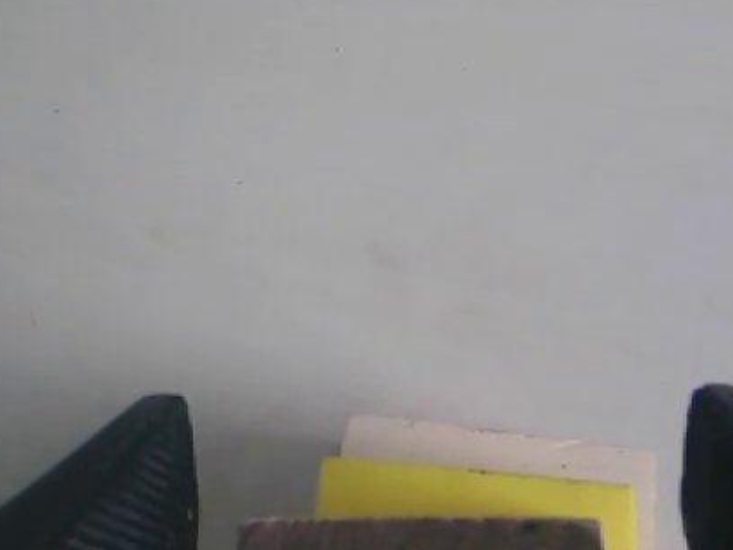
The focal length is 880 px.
- How far does the surface at column 587, row 47 lie from the point of view of this shot, in cm?
- About 34.2 cm.
- I need to know if the surface at column 249, row 400 is closer than 55 cm to the camera. Reply YES or NO.
- YES.
- In three-dimensional space, how far apart are the surface at column 226, row 20 and the surface at column 338, row 413, in cm?
- About 17.7 cm.
- Give the depth of the surface at column 710, row 343 relative to the camera. (in cm)
- About 30.0 cm.
- How far apart are the surface at column 710, row 343 and the surface at column 249, row 400 in real space, point to point, in cm?
- About 16.5 cm.
